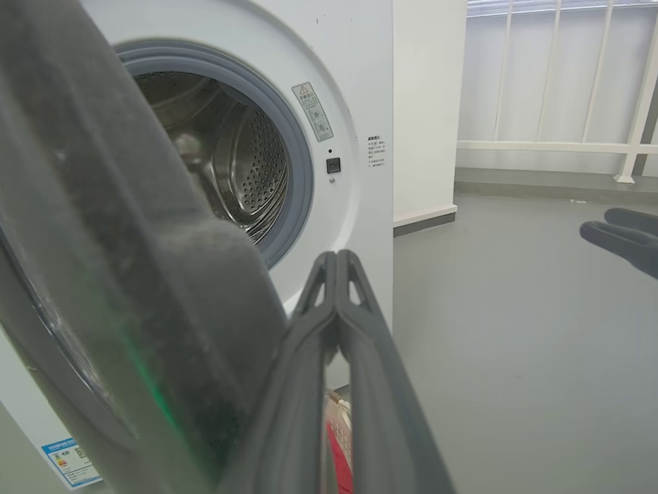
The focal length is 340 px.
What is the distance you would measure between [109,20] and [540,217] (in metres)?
1.536

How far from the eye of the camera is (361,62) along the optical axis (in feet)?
1.454

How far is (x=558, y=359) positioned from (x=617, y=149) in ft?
4.493

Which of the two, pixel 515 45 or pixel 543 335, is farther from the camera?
pixel 515 45

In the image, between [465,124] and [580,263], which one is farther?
[465,124]

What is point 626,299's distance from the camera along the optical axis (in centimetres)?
86.2

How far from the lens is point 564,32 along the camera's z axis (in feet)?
4.527

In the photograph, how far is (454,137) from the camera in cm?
125.6

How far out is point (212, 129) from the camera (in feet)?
2.561

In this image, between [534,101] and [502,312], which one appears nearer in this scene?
[502,312]

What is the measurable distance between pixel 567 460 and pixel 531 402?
0.383 ft

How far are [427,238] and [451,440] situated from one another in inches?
32.30

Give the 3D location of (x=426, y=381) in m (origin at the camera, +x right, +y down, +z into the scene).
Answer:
(0.211, 0.291, 0.718)

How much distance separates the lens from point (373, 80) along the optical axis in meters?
0.459

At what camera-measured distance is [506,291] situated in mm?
959

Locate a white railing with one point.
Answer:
(602,147)

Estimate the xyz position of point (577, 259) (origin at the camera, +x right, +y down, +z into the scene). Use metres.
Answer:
(0.840, 0.042, 1.068)

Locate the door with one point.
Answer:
[88, 241]

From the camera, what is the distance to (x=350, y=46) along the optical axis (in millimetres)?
430
